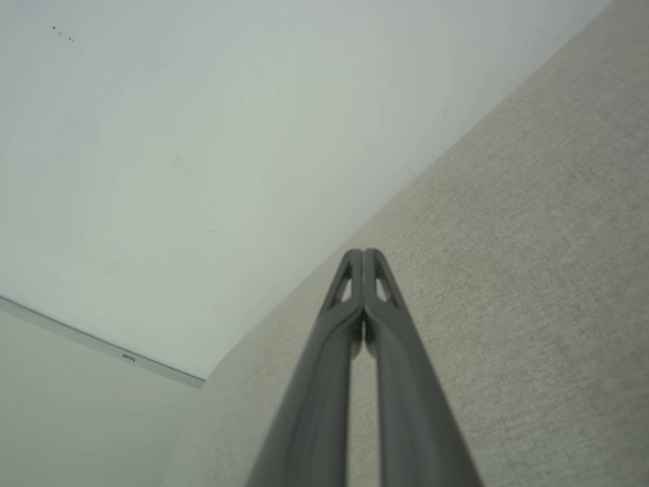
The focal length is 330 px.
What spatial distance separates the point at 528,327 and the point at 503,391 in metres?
0.036

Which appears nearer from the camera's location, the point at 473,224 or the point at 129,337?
the point at 473,224

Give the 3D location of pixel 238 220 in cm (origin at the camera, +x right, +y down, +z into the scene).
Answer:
(-17.3, -4.7, 69.4)

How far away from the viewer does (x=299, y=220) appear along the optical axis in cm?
67.2

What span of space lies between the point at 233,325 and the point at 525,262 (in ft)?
2.724

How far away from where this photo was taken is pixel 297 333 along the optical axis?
424 mm

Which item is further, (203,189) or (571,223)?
(203,189)

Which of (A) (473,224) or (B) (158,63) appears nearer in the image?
(A) (473,224)

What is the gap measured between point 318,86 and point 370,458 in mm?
493

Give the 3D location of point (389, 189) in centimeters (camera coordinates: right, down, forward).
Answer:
(11.9, -10.1, 60.2)

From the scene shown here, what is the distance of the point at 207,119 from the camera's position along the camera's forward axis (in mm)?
576

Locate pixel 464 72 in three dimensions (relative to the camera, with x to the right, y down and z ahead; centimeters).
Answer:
(21.0, -25.7, 47.2)

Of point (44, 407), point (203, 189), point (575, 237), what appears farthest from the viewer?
point (44, 407)

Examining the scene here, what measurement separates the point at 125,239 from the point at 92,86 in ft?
1.055

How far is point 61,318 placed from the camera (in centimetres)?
98.9

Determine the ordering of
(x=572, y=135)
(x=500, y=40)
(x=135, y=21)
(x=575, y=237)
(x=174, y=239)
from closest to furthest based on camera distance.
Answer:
(x=575, y=237), (x=572, y=135), (x=500, y=40), (x=135, y=21), (x=174, y=239)

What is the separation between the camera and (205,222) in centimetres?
70.9

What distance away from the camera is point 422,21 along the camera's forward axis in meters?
0.443

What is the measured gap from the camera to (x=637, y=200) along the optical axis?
0.153 m

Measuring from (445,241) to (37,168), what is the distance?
0.791 metres

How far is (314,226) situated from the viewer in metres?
0.675

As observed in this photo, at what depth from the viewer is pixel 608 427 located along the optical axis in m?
0.119

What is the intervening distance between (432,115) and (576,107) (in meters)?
0.304
